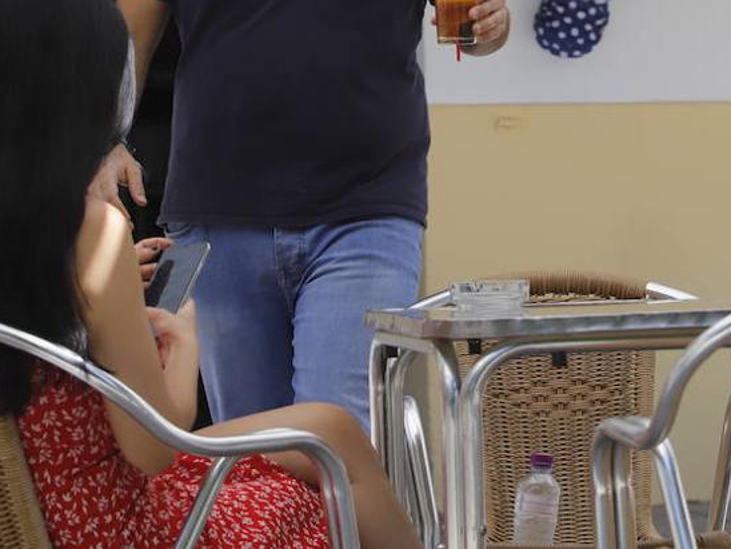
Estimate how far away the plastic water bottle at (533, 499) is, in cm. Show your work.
Edge pixels: (542, 452), (532, 546)
Actual size ~ 18.2 cm
Size in pixels = sqrt((542 - 532)**2 + (546 - 452)**2) = 95 px
Focal length ~ 2280 px
Distance = focal length * actual size / size in pixels = 2280 * 18.2 / 95 = 436.8 cm
